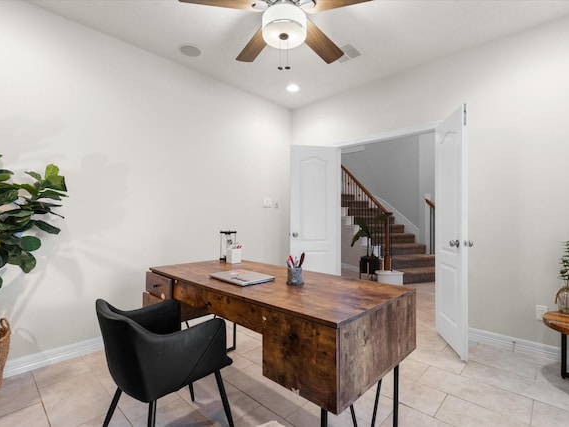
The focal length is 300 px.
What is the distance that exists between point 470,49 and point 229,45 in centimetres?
234

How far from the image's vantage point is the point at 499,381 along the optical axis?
2.20m

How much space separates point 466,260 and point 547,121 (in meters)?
1.36

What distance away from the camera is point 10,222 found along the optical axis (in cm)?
200

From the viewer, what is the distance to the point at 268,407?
191 centimetres

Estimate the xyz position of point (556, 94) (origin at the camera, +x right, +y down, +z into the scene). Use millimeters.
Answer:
(2260, -989, 2522)

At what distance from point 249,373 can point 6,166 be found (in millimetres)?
2407

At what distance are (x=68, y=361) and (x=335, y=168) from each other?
11.3 ft

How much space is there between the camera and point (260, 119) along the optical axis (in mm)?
4168

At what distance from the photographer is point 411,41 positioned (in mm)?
2838

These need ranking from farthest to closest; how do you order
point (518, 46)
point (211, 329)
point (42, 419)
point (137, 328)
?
1. point (518, 46)
2. point (42, 419)
3. point (211, 329)
4. point (137, 328)

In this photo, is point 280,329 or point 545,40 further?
point 545,40

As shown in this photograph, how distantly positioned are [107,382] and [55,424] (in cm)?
45

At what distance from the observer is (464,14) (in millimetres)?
2447

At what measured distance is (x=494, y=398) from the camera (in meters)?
2.00

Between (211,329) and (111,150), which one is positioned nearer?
(211,329)

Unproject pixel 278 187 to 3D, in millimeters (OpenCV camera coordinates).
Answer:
(-87, -376, 4399)

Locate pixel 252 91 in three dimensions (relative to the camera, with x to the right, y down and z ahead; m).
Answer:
(-0.42, -1.59, 3.97)

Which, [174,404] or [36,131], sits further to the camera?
[36,131]

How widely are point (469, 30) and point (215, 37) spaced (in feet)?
7.40

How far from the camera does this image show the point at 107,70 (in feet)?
9.15

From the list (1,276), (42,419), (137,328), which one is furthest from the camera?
(1,276)

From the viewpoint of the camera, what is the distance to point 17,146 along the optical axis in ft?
7.66
